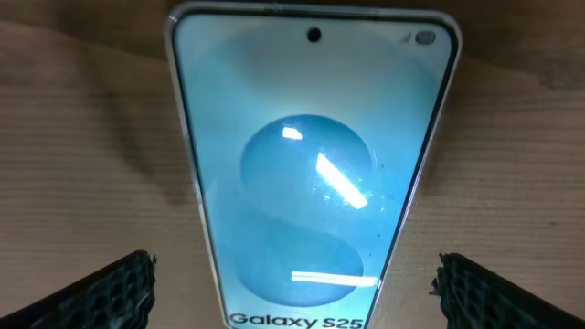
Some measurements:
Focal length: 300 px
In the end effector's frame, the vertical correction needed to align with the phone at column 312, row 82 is 57 mm up.
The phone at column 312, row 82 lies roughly 58 mm from the fingertips.
